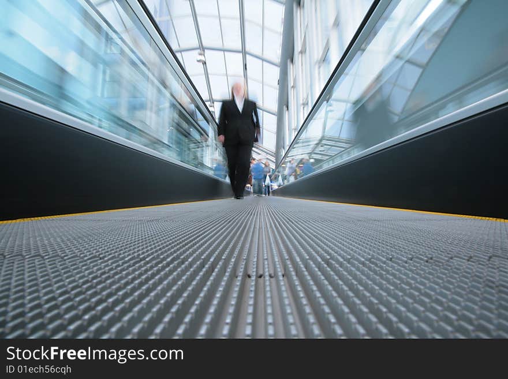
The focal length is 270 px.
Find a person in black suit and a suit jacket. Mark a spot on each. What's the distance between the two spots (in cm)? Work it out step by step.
Person in black suit: pixel (239, 136), depth ≈ 410.7 cm
Suit jacket: pixel (239, 123), depth ≈ 411.2 cm
Difference in the image plane ≈ 20.1 cm
Depth difference = 411.2 - 410.7 = 0.5 cm
Total distance = sqrt(difference in the image plane^2 + depth difference^2) = sqrt(20.1^2 + 0.5^2) = 20.1 cm
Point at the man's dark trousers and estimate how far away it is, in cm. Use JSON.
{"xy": [238, 166], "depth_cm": 438.6}
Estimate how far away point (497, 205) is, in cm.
176.7
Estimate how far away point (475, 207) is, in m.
1.86
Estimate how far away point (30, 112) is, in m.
1.83
